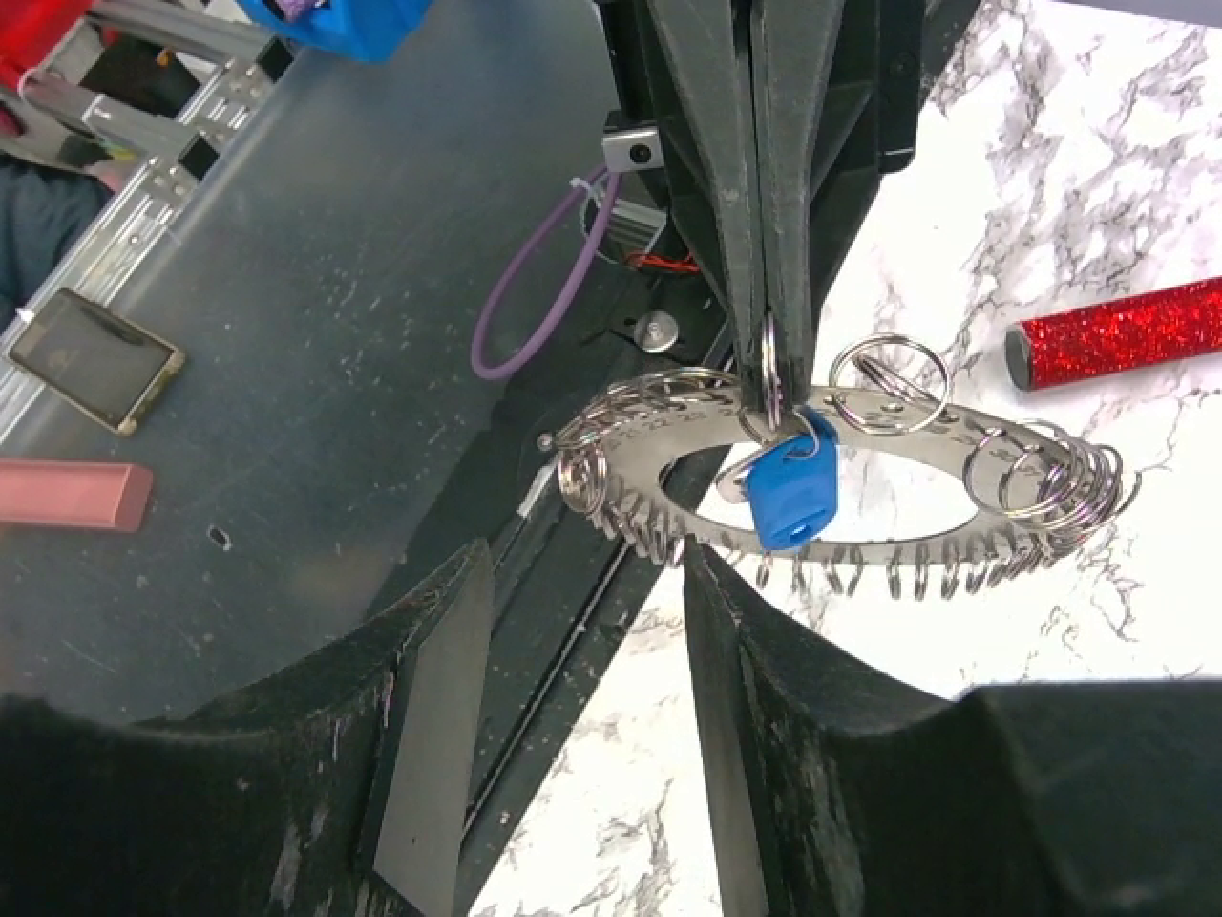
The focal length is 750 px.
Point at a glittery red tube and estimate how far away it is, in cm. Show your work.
Pixel: (1116, 331)
Edge pixels: (1109, 302), (1124, 371)
Apparent span = √((1124 - 1109)² + (371 - 302)²) = 71 px
Physical span ≈ 3.8 cm
Distance = focal length × physical span / apparent span = 750 × 3.8 / 71 = 40.1 cm
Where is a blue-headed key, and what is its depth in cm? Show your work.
Pixel: (791, 493)
Edge pixels: (745, 480), (837, 480)
Apparent span = 837 - 745 = 92 px
Physical span ≈ 1.8 cm
Distance = focal length × physical span / apparent span = 750 × 1.8 / 92 = 14.7 cm
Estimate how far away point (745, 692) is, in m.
0.084
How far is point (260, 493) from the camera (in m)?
0.526
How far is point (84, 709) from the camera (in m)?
0.500
